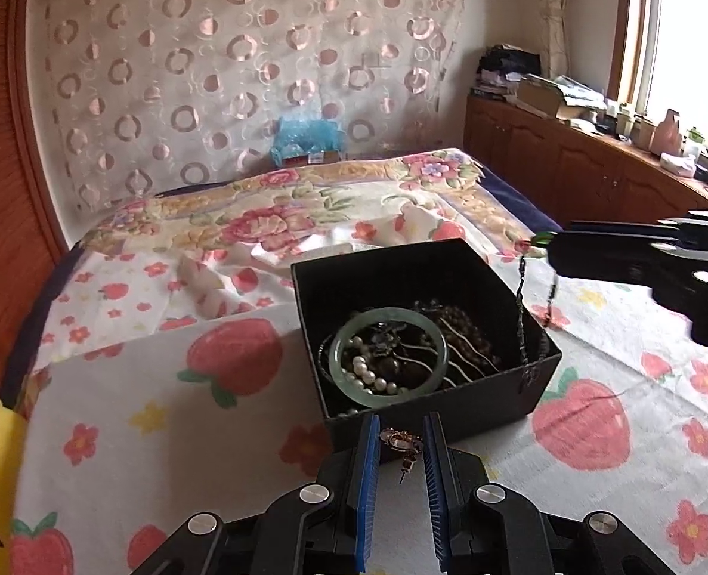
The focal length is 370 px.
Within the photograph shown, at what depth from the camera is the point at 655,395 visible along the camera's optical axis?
0.654ft

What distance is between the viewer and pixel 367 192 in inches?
45.78

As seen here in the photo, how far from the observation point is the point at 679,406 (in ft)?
0.613

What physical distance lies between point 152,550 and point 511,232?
3.359 ft

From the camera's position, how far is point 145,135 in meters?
1.590

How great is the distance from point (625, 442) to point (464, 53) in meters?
2.257

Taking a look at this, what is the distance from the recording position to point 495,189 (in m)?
1.179

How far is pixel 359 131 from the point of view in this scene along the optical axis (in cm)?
194.8

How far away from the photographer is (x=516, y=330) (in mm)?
207

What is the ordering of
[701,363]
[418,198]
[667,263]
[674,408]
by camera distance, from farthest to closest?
[418,198] → [701,363] → [674,408] → [667,263]

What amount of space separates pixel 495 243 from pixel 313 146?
1.274m

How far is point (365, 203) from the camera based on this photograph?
43.29 inches

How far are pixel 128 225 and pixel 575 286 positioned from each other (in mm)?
1212

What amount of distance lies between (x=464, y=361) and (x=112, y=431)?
0.250m

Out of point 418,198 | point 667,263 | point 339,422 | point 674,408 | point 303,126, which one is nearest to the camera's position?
point 667,263

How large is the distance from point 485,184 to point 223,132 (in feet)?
4.430

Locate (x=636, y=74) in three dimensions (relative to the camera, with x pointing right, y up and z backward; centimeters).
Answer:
(139.5, 120.3, -125.2)

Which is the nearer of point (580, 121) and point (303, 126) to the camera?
point (580, 121)

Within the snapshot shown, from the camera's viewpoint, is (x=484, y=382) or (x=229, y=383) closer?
(x=484, y=382)

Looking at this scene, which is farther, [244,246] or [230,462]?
[244,246]

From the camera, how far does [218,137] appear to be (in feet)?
5.734

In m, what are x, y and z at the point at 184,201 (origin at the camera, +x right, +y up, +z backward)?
(-0.598, 0.313, -1.172)

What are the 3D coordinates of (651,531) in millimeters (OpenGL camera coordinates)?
(168, -137, -122)
